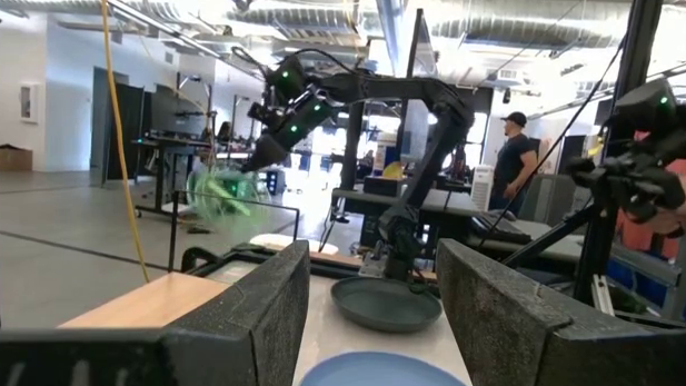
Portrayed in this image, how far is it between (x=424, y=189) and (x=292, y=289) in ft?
2.292

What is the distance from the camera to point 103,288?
2296 millimetres

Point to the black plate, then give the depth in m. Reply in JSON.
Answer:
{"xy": [386, 305], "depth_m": 0.658}

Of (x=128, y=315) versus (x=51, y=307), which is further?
(x=51, y=307)

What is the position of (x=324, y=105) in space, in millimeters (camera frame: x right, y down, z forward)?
(-35, -165, 680)

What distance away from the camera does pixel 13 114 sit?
5041 mm

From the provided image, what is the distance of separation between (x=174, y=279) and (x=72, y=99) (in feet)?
20.136

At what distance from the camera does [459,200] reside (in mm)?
1250

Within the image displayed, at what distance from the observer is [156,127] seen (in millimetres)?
3758

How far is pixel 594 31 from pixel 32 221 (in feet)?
18.310

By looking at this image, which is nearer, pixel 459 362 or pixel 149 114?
pixel 459 362

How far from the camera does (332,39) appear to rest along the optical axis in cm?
459.3

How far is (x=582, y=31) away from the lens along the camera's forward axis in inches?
131.62

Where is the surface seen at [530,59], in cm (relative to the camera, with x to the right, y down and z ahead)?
(251.9, -178.8, 481.1)

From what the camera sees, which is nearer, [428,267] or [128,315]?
[128,315]

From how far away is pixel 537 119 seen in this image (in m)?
4.953

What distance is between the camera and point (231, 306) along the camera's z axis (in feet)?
0.214

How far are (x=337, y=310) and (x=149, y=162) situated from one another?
3991 millimetres
